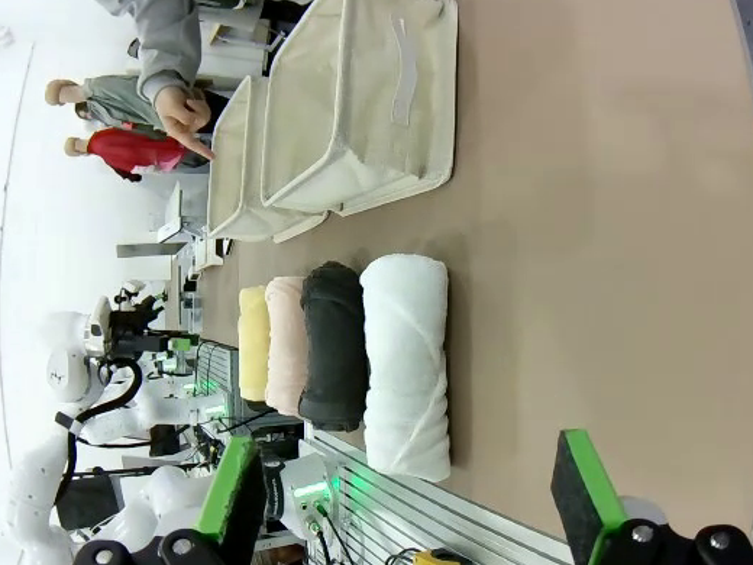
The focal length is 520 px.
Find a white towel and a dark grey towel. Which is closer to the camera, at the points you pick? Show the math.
White towel: at (407, 442), depth ≈ 46.5 cm
Dark grey towel: at (333, 304), depth ≈ 63.1 cm
Comparison: 46.5 < 63.1
Closer to the camera: white towel
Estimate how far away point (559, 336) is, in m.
0.40
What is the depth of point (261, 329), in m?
0.95
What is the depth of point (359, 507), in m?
1.01
